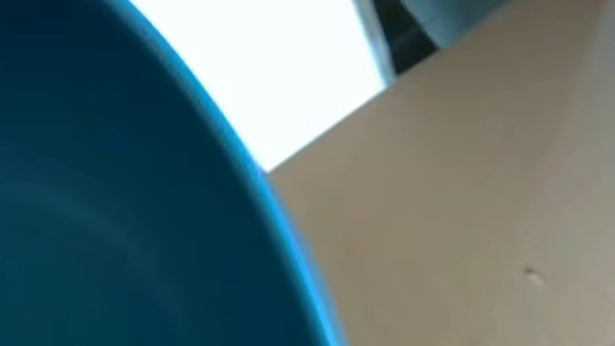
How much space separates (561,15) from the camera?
0.736 metres

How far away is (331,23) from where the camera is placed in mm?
628

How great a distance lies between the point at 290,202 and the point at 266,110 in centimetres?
14.3

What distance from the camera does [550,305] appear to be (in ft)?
2.174

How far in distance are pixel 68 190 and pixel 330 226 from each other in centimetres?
61.5

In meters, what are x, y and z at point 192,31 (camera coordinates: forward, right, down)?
(0.526, -0.092, -0.114)

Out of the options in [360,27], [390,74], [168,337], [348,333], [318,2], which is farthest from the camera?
[390,74]

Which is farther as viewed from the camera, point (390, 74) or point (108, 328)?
point (390, 74)

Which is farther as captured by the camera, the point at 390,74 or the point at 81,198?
the point at 390,74

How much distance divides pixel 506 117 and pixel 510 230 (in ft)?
0.449

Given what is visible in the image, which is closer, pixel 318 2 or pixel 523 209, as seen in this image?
pixel 318 2

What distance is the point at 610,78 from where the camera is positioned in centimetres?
70.3

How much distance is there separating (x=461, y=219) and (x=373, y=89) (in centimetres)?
19.6

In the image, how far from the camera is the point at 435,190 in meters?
0.727

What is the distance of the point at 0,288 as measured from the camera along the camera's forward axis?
0.487ft

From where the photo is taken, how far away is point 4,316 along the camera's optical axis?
0.486 ft

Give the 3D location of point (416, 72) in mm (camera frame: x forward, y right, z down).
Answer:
(768, 137, -124)

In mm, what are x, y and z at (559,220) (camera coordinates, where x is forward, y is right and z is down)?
(681, 292, 55)

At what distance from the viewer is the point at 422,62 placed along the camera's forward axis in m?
0.768

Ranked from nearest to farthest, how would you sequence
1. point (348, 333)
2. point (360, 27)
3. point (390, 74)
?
point (360, 27) < point (348, 333) < point (390, 74)

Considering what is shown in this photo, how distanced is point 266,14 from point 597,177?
1.361 feet

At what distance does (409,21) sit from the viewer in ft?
2.398

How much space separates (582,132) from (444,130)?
0.529ft
